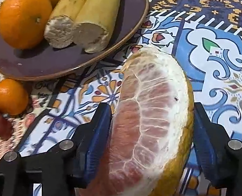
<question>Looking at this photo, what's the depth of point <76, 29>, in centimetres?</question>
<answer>About 14.5 cm from the camera.</answer>
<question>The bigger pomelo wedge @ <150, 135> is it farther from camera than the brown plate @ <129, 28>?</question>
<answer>No</answer>
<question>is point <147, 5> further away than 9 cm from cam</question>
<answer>Yes</answer>
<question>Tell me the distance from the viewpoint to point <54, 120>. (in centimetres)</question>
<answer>It's 14.8 cm away.</answer>
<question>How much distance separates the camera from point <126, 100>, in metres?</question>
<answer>I'd estimate 0.117 m.</answer>
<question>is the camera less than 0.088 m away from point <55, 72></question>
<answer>No</answer>
